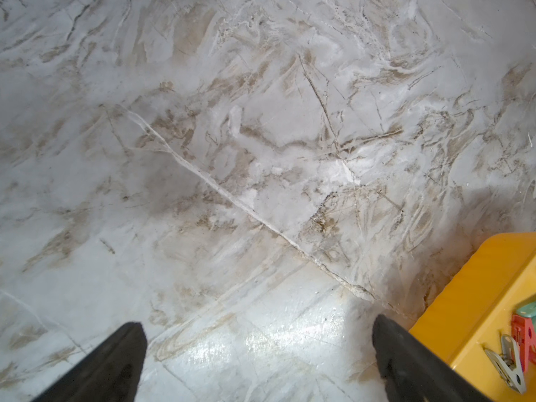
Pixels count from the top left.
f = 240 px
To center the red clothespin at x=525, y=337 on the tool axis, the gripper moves 29 centimeters right and 15 centimeters down.
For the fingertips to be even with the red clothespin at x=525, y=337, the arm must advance 11 centimeters.
